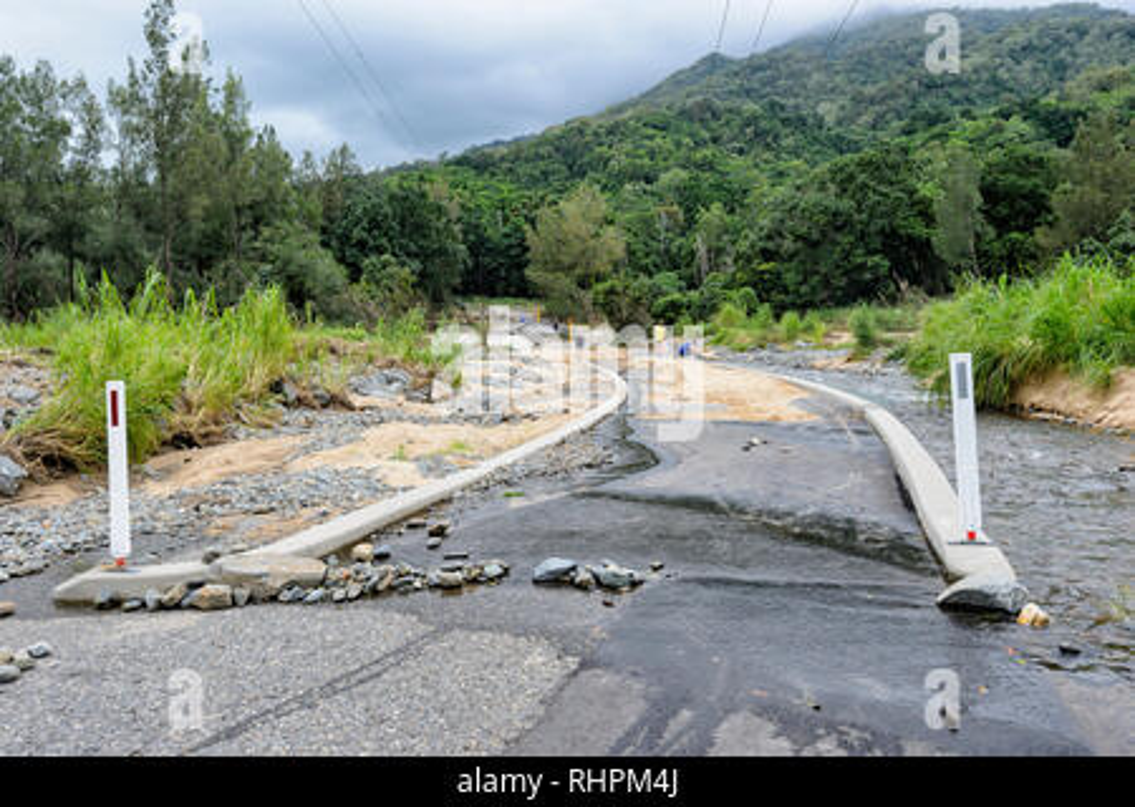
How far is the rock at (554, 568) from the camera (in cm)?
360.0
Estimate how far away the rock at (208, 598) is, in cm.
335.9
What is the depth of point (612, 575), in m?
3.505
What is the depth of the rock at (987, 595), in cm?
306.4
